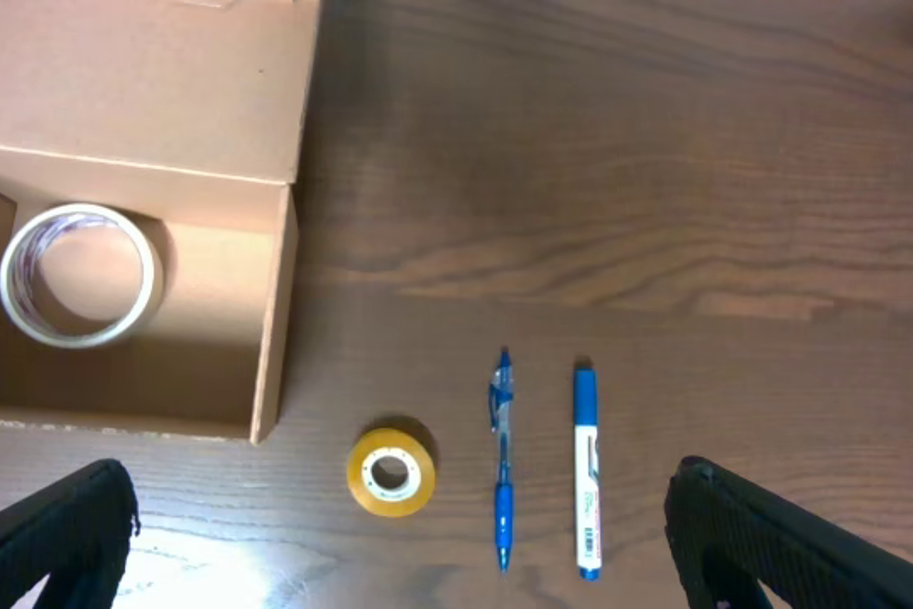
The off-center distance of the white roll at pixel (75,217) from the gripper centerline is 8.1 in to the left.
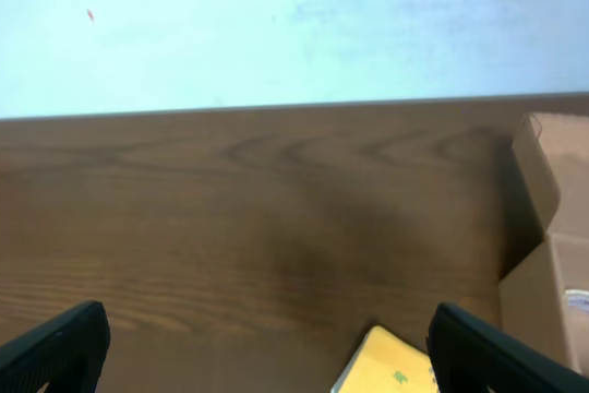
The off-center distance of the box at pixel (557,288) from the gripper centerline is 8.8 in to the right.
